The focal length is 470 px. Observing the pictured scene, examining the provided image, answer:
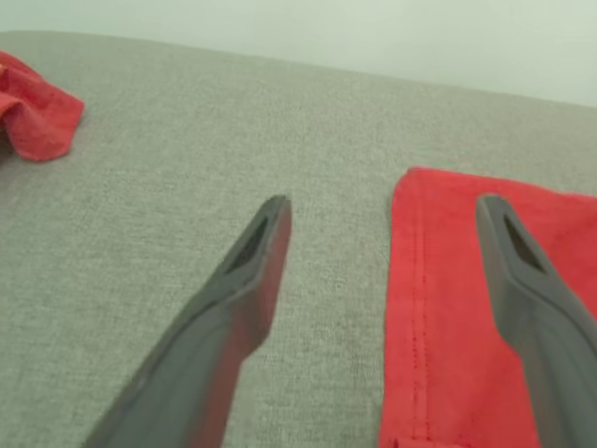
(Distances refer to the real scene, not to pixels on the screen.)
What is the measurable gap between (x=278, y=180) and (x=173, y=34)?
0.38 metres

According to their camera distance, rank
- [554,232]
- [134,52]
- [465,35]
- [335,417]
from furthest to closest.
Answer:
1. [465,35]
2. [134,52]
3. [554,232]
4. [335,417]

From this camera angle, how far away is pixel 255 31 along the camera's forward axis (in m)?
0.54

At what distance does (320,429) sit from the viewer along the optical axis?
0.594 feet

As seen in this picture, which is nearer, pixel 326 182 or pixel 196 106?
pixel 326 182

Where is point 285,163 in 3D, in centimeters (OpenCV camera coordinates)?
(-0.8, -3.6, 28.0)

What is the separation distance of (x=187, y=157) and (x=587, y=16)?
0.49 m

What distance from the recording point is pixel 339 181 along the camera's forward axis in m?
0.27

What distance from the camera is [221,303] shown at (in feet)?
0.27

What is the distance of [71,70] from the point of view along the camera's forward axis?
1.160ft

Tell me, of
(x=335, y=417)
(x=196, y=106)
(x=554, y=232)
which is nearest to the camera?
(x=335, y=417)

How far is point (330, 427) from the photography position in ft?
0.59

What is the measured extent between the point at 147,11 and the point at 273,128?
337 mm

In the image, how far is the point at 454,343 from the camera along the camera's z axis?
0.20 m

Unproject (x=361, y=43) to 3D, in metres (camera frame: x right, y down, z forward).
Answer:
(0.074, -0.216, 0.537)

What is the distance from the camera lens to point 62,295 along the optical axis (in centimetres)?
21.3

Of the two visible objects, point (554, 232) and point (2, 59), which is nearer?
point (554, 232)

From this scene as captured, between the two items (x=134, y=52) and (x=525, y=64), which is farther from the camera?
(x=525, y=64)

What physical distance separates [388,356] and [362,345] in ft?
0.04

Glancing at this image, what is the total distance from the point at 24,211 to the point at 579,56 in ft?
1.90

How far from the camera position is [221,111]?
321mm

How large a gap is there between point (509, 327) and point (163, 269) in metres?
0.17

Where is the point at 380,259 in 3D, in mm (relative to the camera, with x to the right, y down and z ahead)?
(40, 18, 232)
